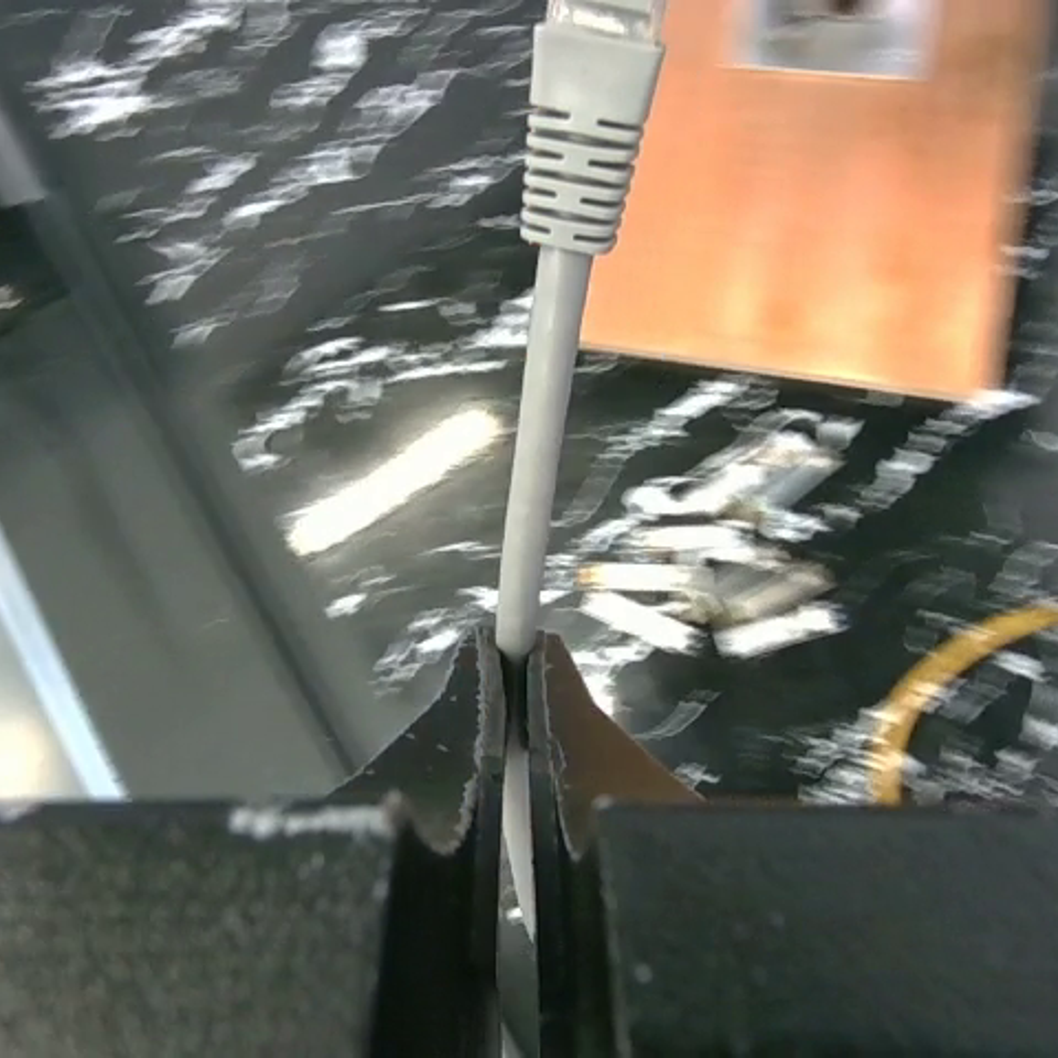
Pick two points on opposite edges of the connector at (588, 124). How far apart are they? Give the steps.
True size ≈ 1.2 cm
Edges: (530, 120), (642, 129)
Size in pixels = √((642 - 530)² + (129 - 120)²) = 112 px
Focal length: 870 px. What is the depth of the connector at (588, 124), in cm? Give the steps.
Distance = focal length · true size / size in pixels = 870 · 1.2 / 112 = 9.3 cm
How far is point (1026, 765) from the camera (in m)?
0.421
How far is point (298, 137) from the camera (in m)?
0.530
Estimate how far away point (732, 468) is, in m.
0.461
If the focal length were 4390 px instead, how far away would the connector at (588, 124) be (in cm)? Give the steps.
Distance = focal length · true size / size in pixels = 4390 · 1.2 / 112 = 47.0 cm
